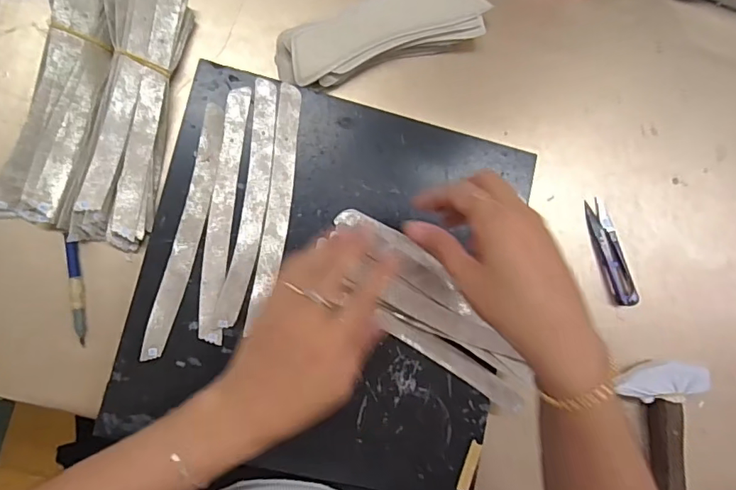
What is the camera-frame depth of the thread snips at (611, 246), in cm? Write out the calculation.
Opposite edges: (593, 199), (631, 306)
Actual span across the line of sight ≈ 10.6 cm
Span in pixels = √((631 - 593)² + (306 - 199)²) = 114 px
Focal length ≈ 490 px
Depth = focal length · actual span / span in pixels = 490 · 10.6 / 114 = 45.6 cm
